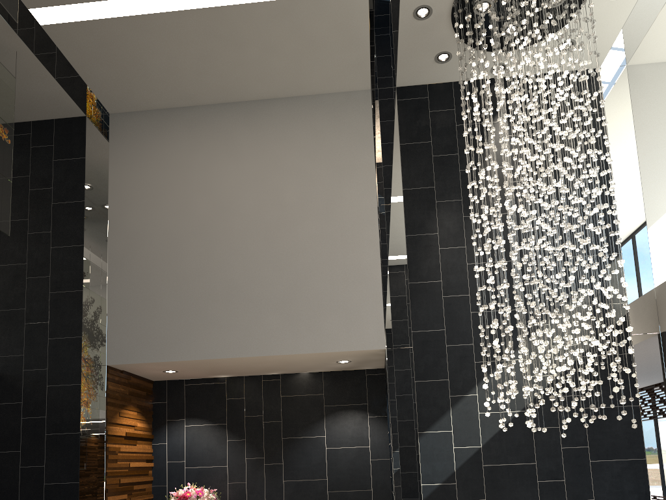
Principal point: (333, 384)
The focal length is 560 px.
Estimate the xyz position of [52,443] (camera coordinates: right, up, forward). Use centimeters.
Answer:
(-320, -66, 639)

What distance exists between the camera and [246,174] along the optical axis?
6.64m

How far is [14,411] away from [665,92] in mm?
8268

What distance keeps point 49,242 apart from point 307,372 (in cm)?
352

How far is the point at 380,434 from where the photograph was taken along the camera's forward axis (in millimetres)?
7382

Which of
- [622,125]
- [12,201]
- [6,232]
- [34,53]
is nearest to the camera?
[6,232]

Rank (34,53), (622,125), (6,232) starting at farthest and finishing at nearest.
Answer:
(622,125) > (34,53) > (6,232)

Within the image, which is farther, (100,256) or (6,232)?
(100,256)

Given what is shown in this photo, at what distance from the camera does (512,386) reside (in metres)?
4.59

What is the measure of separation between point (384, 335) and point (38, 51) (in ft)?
15.3

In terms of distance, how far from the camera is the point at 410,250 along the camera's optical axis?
6347 millimetres

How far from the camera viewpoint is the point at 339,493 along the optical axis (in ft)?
24.0

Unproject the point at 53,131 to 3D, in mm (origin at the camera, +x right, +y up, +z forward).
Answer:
(-3449, 3129, 6924)

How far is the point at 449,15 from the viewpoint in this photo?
5.60m

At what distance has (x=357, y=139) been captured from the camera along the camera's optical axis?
6582 millimetres

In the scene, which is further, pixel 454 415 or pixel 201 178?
pixel 201 178

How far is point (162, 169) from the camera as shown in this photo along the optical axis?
6736 millimetres

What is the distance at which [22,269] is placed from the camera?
671 cm

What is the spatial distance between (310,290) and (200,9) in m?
2.90

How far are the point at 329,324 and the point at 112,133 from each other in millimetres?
3621

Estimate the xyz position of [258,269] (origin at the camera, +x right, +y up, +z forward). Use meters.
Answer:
(-0.86, 1.32, 6.47)

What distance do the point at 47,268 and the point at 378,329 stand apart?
4.01 meters
